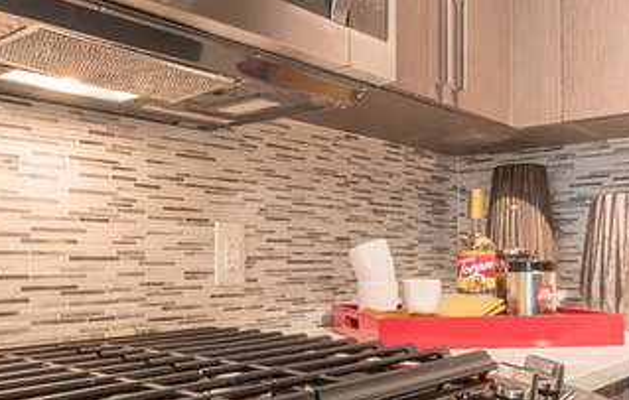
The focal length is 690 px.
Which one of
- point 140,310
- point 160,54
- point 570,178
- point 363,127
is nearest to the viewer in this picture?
point 160,54

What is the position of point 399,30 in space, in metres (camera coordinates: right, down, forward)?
(0.16, -0.33, 1.42)

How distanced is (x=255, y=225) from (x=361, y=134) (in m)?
0.48

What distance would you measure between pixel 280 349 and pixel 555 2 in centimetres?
120

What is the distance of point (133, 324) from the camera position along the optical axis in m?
1.24

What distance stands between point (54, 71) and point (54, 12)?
0.69ft

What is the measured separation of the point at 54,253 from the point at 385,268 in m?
0.76

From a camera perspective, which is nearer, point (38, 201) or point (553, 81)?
point (38, 201)

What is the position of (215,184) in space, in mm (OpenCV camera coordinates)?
(-207, -32, 1430)

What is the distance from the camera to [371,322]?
1455 millimetres

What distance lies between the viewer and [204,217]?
1.40m

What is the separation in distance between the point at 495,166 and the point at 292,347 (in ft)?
4.16

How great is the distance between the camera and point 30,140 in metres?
1.09

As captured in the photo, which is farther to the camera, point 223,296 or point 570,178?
point 570,178

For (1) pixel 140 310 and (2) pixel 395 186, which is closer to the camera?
(1) pixel 140 310

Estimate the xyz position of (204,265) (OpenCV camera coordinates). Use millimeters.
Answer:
(-227, 134, 1393)

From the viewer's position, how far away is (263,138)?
155 centimetres

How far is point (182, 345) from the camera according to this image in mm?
1061

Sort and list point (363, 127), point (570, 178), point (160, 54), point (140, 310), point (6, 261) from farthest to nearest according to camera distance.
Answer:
point (570, 178), point (363, 127), point (140, 310), point (6, 261), point (160, 54)

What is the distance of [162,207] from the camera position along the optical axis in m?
1.31

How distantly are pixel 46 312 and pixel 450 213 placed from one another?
143 cm

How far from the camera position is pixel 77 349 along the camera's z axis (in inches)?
40.0

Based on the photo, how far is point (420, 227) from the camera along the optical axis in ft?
6.81
